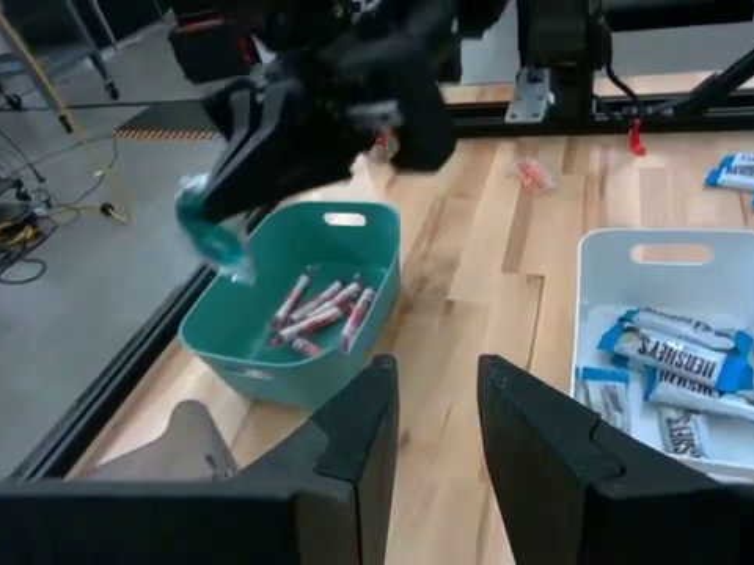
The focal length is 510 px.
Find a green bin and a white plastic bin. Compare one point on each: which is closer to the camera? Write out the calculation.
Green bin: at (333, 236), depth ≈ 53.7 cm
White plastic bin: at (724, 291), depth ≈ 39.6 cm
Compare the depths: 39.6 < 53.7
Closer: white plastic bin
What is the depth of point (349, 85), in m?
0.25
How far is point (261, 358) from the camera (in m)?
0.47
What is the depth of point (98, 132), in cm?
367.9
